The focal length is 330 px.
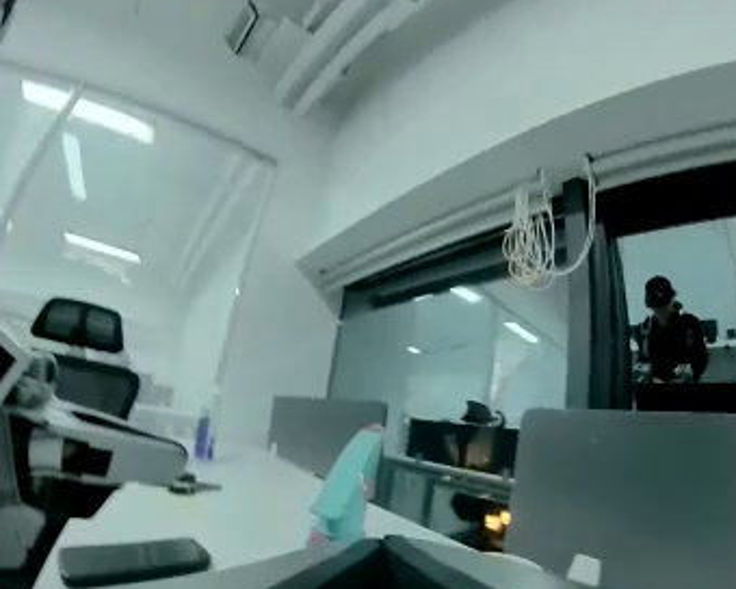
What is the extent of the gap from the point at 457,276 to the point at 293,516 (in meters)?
1.284

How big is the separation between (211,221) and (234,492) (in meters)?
1.458

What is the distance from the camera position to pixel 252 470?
0.856 meters

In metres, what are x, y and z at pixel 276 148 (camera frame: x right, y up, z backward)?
(-0.543, 0.887, -1.953)

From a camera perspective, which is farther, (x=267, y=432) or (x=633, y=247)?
(x=267, y=432)

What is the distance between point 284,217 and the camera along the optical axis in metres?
1.889

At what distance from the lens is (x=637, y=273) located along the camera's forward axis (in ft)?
3.111

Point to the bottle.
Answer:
(345, 483)

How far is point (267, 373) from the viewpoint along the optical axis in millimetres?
1640

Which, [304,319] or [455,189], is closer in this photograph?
[455,189]

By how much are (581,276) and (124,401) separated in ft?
5.214

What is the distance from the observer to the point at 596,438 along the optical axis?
339 millimetres

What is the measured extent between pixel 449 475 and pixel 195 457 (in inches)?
42.07

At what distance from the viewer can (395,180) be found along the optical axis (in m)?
1.301

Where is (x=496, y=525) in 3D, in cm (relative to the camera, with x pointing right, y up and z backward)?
(54.3, -93.4, -107.5)

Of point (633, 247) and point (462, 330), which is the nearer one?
point (633, 247)

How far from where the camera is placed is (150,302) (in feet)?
4.724

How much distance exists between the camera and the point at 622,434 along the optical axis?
0.314 m
